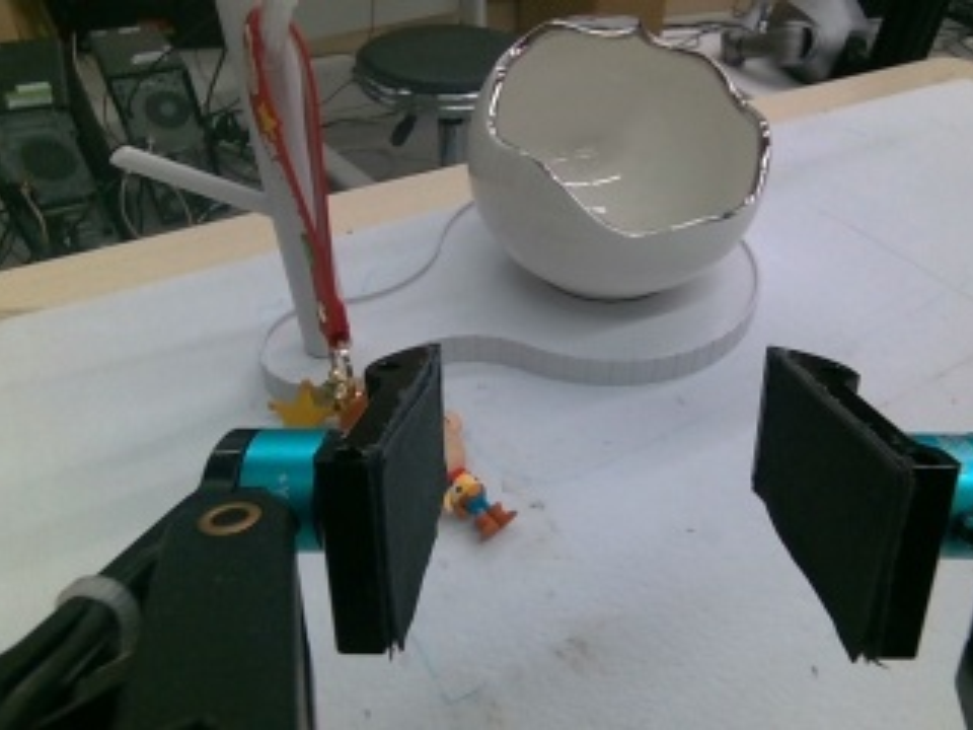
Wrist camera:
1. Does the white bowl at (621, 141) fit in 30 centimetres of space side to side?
Yes
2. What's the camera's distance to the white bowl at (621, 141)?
0.344 metres
